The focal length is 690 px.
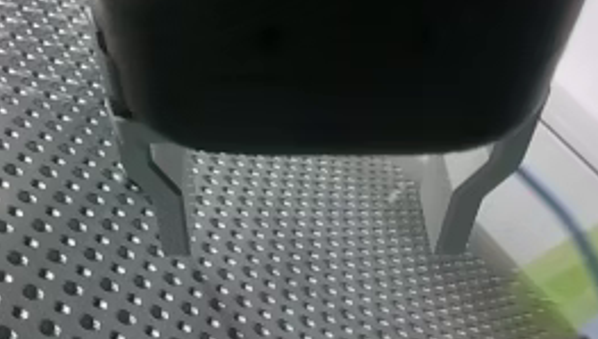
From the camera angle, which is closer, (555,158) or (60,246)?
(60,246)

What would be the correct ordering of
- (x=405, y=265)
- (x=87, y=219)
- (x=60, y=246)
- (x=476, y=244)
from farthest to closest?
(x=476, y=244) > (x=405, y=265) > (x=87, y=219) > (x=60, y=246)

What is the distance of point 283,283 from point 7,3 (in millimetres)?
278

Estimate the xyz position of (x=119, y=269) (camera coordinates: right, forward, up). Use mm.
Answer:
(-92, 347, -51)

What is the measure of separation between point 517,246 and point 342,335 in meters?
0.661

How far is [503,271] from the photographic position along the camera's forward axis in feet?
2.100

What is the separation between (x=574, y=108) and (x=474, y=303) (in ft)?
2.524

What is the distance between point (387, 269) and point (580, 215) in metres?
0.665

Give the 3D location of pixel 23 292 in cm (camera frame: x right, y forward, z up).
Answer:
(-12.4, 30.2, -5.5)

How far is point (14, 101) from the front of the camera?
404 millimetres

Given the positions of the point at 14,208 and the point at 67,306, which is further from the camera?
the point at 14,208

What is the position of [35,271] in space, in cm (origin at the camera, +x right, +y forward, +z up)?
(-12.2, 31.0, -4.7)

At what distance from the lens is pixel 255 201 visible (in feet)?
1.566

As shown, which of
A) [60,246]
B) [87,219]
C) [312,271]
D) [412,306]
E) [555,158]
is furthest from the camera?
[555,158]

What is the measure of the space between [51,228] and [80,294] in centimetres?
4.3

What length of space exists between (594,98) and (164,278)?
1038 mm

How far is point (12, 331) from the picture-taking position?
0.279m

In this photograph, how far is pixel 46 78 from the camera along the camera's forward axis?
1.450ft

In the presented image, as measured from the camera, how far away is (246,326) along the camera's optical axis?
14.50 inches

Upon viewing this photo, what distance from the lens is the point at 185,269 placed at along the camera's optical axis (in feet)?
1.230

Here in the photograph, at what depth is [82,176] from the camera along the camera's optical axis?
0.389 metres

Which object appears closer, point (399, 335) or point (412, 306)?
point (399, 335)

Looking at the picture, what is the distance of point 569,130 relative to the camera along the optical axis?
3.752ft
